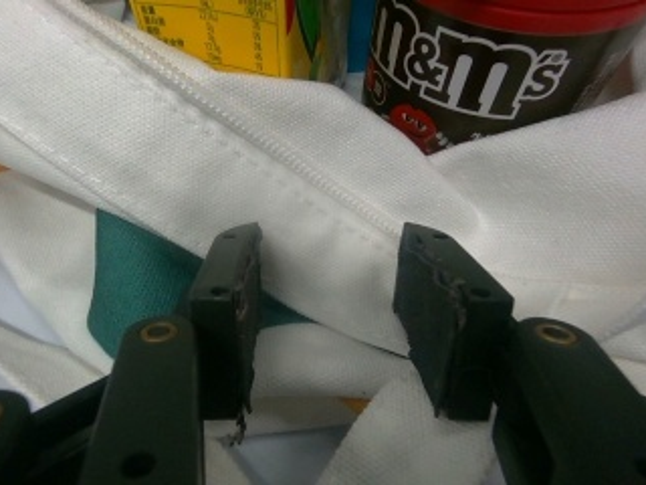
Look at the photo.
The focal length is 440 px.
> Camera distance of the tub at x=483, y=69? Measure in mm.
Around 103 mm.
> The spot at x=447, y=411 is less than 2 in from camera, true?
No.
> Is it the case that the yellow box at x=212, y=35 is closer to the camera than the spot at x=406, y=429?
No.
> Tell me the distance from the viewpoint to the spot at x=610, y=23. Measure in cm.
Around 9.4 cm.
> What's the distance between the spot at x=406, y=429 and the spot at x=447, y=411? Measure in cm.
Around 0.9 cm.
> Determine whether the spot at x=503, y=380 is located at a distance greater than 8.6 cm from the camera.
No.
